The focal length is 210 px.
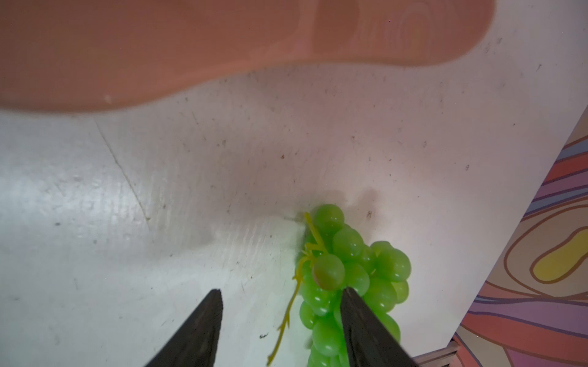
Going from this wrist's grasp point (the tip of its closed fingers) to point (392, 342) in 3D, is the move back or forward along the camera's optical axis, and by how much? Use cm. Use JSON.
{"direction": "back", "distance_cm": 3.1}

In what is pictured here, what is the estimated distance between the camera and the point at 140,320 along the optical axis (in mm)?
118

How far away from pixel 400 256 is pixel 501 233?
290 mm

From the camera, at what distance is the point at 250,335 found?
6.18 inches

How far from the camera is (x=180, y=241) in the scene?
113mm

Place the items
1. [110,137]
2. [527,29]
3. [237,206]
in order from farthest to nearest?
[527,29] > [237,206] > [110,137]

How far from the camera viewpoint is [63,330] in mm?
103

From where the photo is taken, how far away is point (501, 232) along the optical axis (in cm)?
28.8

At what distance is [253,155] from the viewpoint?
11.4cm

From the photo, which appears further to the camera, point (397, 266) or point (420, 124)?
point (420, 124)

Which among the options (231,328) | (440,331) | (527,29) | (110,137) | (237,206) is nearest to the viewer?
(110,137)

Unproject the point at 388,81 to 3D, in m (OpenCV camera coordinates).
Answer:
(0.068, -0.062, 0.133)

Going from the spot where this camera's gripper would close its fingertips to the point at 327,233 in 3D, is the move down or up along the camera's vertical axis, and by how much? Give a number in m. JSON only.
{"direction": "up", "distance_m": 0.020}

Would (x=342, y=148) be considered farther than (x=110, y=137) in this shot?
Yes

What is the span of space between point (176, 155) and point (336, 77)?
3.73 inches

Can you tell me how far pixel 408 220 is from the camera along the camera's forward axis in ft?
0.625

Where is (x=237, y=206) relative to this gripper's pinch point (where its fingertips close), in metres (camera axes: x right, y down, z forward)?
(-0.025, -0.038, 0.026)

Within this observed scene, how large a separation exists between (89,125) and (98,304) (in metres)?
0.086

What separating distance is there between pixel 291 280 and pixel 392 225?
0.101 m

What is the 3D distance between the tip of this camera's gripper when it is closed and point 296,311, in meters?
0.090

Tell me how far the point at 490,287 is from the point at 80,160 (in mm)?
560

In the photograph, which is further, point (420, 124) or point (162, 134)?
point (420, 124)

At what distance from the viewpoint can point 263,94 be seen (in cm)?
10.5

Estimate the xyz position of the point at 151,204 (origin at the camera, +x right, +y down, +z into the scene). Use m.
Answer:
(-0.065, 0.010, 0.102)

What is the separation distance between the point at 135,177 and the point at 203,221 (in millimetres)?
38

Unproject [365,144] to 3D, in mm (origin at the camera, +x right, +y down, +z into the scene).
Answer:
(57, -25, 142)

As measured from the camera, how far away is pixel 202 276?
125 mm
